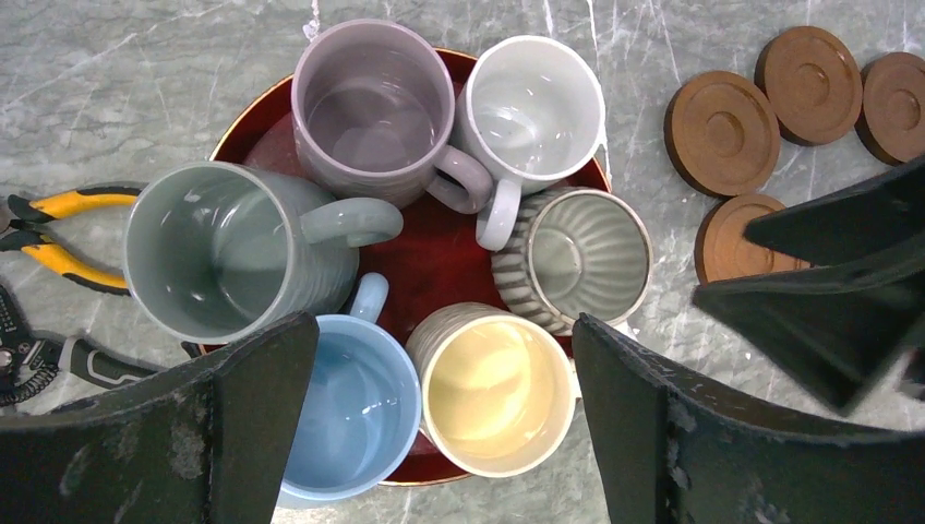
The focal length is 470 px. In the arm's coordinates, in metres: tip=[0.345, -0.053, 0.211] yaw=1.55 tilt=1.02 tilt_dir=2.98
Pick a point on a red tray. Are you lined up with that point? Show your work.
Red tray: pixel (434, 264)
Spot straight below the gripper: (392, 320)
Offset right in the picture ~ 0.029 m
Offset up in the picture ~ 0.042 m
Picture right, in the arm's axes = (cos(yaw), sin(yaw)) = (cos(1.55), sin(1.55)) = (0.021, 1.000)
Picture up, in the arm's axes = (-sin(yaw), cos(yaw)) = (-1.000, 0.021)
Move = offset right * picture right + offset up * picture up = 0.029 * (0.021, 1.000) + 0.042 * (-1.000, 0.021) = (-0.041, 0.030) m
Goal = tip + move = (0.345, -0.053) + (-0.041, 0.030) = (0.304, -0.023) m
Length of the move = sqrt((-0.041)**2 + 0.030**2) = 0.051 m
Lined up (within 0.02 m)? 0.051 >= 0.02, so no
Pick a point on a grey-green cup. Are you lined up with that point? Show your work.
Grey-green cup: pixel (245, 239)
Spot straight below the gripper: (392, 320)
Offset right in the picture ~ -0.099 m
Offset up in the picture ~ 0.052 m
Picture right, in the arm's axes = (cos(yaw), sin(yaw)) = (cos(1.55), sin(1.55)) = (0.021, 1.000)
Picture up, in the arm's axes = (-sin(yaw), cos(yaw)) = (-1.000, 0.021)
Move = offset right * picture right + offset up * picture up = -0.099 * (0.021, 1.000) + 0.052 * (-1.000, 0.021) = (-0.054, -0.098) m
Goal = tip + move = (0.345, -0.053) + (-0.054, -0.098) = (0.291, -0.151) m
Length of the move = sqrt((-0.054)**2 + (-0.098)**2) = 0.112 m
Lined up (within 0.02 m)? 0.112 >= 0.02, so no
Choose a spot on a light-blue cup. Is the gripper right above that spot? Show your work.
Light-blue cup: pixel (361, 408)
Spot straight below the gripper: (392, 320)
Offset right in the picture ~ -0.020 m
Offset up in the picture ~ -0.058 m
Picture right, in the arm's axes = (cos(yaw), sin(yaw)) = (cos(1.55), sin(1.55)) = (0.021, 1.000)
Picture up, in the arm's axes = (-sin(yaw), cos(yaw)) = (-1.000, 0.021)
Move = offset right * picture right + offset up * picture up = -0.020 * (0.021, 1.000) + (-0.058) * (-1.000, 0.021) = (0.058, -0.021) m
Goal = tip + move = (0.345, -0.053) + (0.058, -0.021) = (0.403, -0.074) m
Length of the move = sqrt(0.058**2 + (-0.021)**2) = 0.062 m
Lined up (within 0.02 m)? 0.062 >= 0.02, so no
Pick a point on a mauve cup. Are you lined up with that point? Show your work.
Mauve cup: pixel (374, 98)
Spot straight below the gripper: (392, 320)
Offset right in the picture ~ -0.019 m
Offset up in the picture ~ 0.151 m
Picture right, in the arm's axes = (cos(yaw), sin(yaw)) = (cos(1.55), sin(1.55)) = (0.021, 1.000)
Picture up, in the arm's axes = (-sin(yaw), cos(yaw)) = (-1.000, 0.021)
Move = offset right * picture right + offset up * picture up = -0.019 * (0.021, 1.000) + 0.151 * (-1.000, 0.021) = (-0.151, -0.016) m
Goal = tip + move = (0.345, -0.053) + (-0.151, -0.016) = (0.194, -0.069) m
Length of the move = sqrt((-0.151)**2 + (-0.016)**2) = 0.152 m
Lined up (within 0.02 m)? 0.152 >= 0.02, so no
